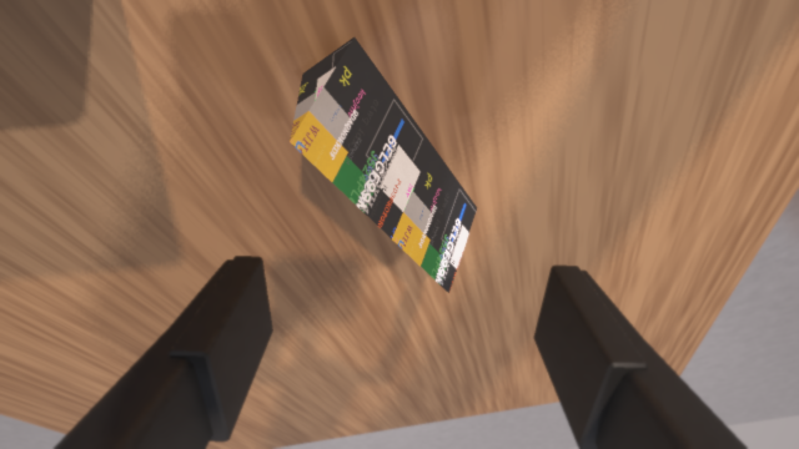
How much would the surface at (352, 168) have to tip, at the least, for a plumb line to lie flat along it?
Approximately 29°
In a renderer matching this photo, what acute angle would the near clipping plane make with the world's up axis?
Approximately 43°
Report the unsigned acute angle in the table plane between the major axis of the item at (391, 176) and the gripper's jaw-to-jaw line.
Approximately 56°
